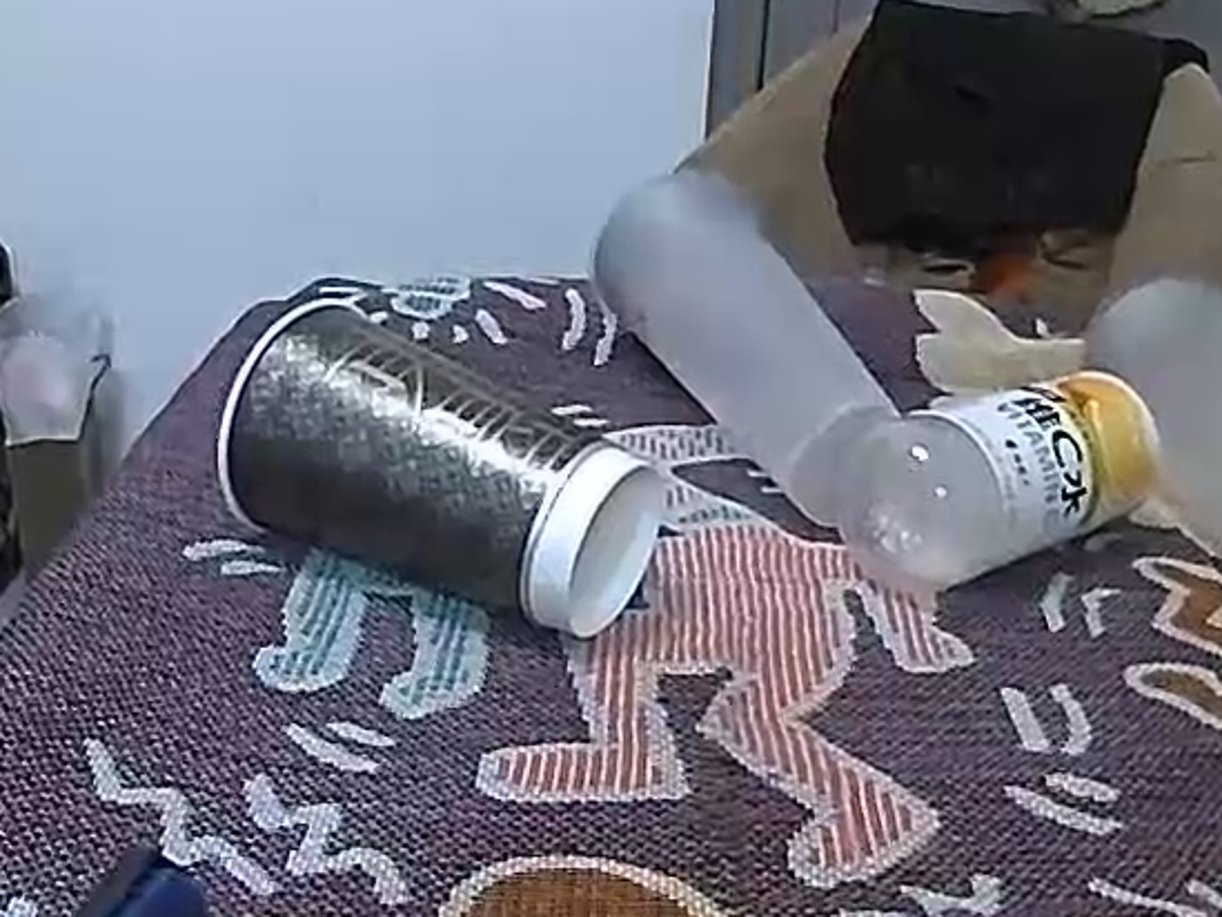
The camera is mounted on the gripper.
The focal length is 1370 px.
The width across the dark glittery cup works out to 0.073 meters.
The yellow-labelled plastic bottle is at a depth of 0.474 meters.
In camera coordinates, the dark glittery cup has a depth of 0.429 meters.
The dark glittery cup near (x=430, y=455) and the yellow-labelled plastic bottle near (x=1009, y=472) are 0.197 meters apart.
